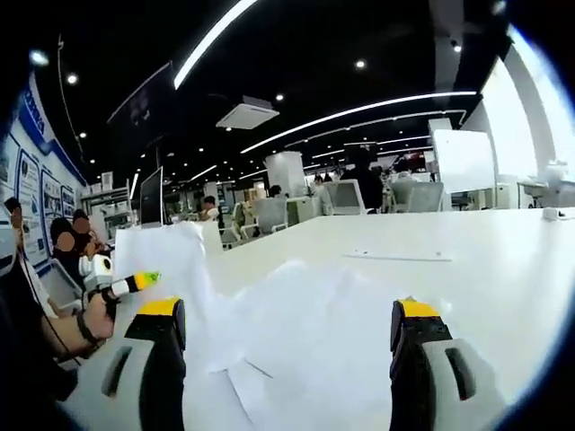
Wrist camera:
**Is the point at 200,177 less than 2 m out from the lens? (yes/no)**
no

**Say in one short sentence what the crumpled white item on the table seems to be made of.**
It seems to be made of thin fabric or soft paper.

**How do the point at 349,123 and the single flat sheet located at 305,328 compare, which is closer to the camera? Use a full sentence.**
Looking at the point at 349,123 and the single flat sheet located at 305,328, the camera sits closer to the single flat sheet located at 305,328.

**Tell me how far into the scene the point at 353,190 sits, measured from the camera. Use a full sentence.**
By my estimate, the point at 353,190 is 1.86 m from the camera.

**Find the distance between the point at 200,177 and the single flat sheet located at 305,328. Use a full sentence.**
The Euclidean distance from the point at 200,177 to the single flat sheet located at 305,328 measures 5.21 m.

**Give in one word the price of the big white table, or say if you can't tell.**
Unknown

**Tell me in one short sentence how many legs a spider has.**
A spider has eight legs.

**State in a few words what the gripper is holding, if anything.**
Nothing clearly visible

